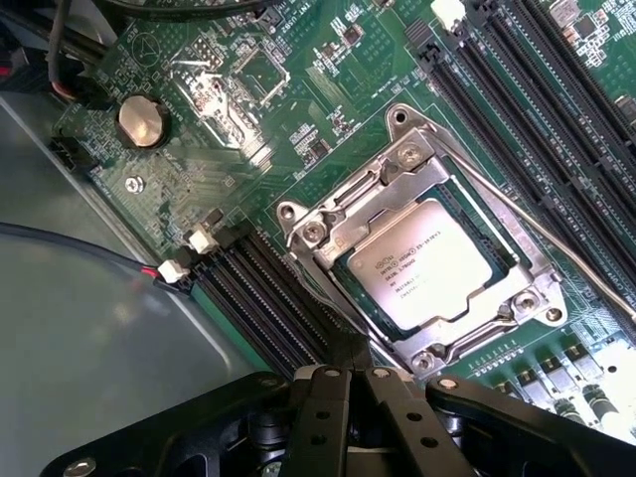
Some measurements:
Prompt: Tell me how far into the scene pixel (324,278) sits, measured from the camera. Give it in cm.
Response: about 16.2 centimeters

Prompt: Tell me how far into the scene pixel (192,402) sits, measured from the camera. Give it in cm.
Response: about 9.3 centimeters

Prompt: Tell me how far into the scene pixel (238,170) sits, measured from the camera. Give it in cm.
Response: about 16.0 centimeters

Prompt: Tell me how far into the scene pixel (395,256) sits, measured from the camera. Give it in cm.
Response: about 14.9 centimeters

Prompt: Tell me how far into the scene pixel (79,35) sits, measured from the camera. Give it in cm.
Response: about 16.8 centimeters

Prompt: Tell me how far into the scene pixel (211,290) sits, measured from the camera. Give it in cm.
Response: about 17.3 centimeters

